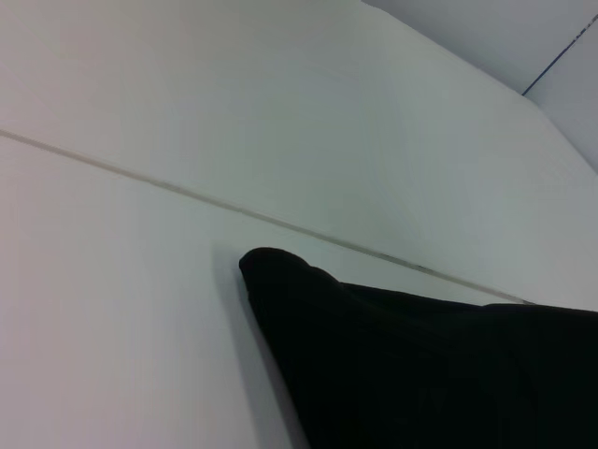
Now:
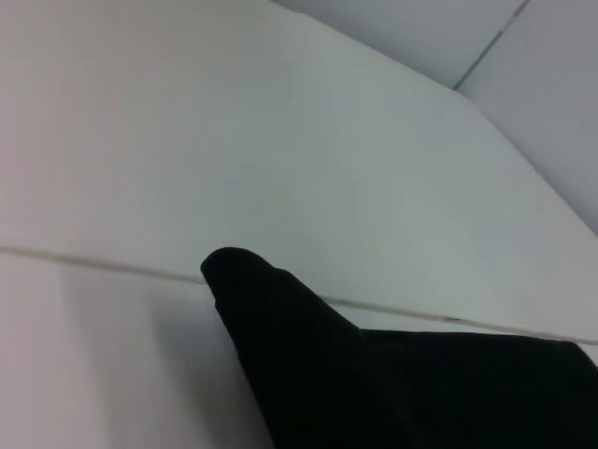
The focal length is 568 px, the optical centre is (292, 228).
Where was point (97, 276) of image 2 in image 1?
[214, 210]
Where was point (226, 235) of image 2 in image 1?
[321, 193]
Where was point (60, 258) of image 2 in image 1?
[183, 189]
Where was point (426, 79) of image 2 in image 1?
[498, 82]
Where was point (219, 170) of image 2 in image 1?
[312, 136]
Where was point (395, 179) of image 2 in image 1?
[471, 168]
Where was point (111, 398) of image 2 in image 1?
[232, 313]
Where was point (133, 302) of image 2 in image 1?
[245, 237]
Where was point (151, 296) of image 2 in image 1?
[260, 234]
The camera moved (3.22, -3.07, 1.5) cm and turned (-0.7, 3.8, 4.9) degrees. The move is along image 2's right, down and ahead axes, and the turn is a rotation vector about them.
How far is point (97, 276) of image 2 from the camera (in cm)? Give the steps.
Match in image 1: (214, 210)
Lens distortion: small
Without the rotation = (214, 210) rotated by (0.7, -3.8, -4.9) degrees = (174, 211)
Parallax in x = 174 - 97 = 77 px
Pixels from centre = 174 - 292 = -118 px
Depth = (focal length · move right - pixels from centre · move ahead) / parallax = (568 · 3.22 - (-118) · 1.5) / 77 = (1828.96 - (-177)) / 77 = 2005.96 / 77 = 26.1 cm
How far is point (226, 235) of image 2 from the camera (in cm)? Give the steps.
Match in image 1: (321, 193)
Lens distortion: small
Without the rotation = (321, 193) rotated by (0.7, -3.8, -4.9) degrees = (280, 185)
Parallax in x = 280 - 226 = 54 px
Pixels from centre = 280 - 292 = -12 px
Depth = (focal length · move right - pixels from centre · move ahead) / parallax = (568 · 3.22 - (-12) · 1.5) / 54 = (1828.96 - (-18)) / 54 = 1846.96 / 54 = 34.2 cm
